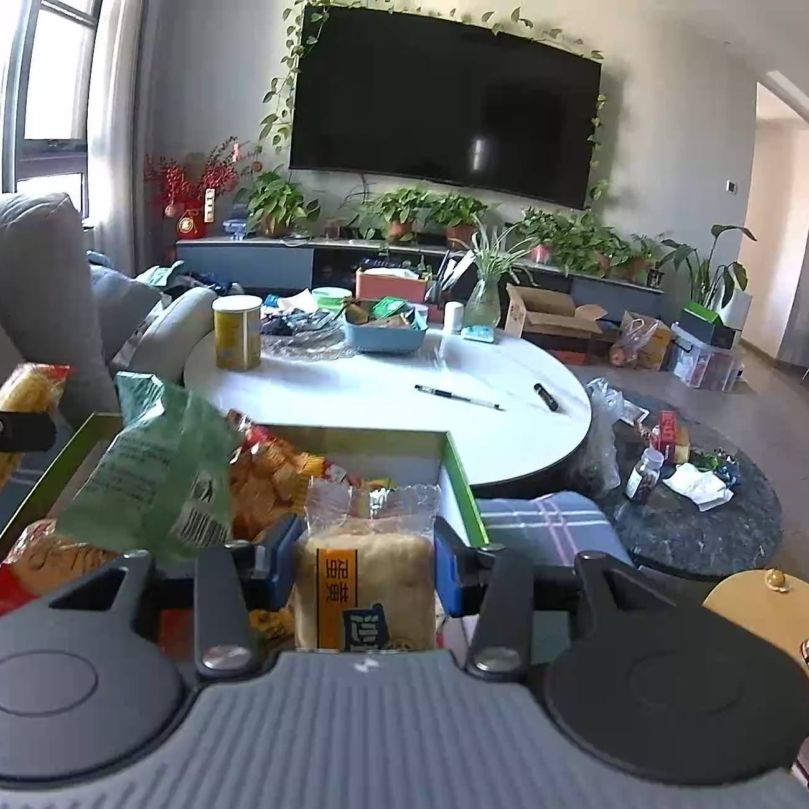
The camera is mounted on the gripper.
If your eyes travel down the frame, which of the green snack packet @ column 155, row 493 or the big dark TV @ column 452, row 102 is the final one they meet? the green snack packet
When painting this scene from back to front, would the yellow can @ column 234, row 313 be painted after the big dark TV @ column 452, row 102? yes
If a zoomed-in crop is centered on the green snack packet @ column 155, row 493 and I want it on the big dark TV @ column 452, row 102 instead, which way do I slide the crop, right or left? right
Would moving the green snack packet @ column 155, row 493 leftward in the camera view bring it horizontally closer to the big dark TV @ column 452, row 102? no
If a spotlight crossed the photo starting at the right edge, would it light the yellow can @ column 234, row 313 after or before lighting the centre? after
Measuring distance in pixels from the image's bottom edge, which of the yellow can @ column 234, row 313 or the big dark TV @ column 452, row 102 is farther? the big dark TV
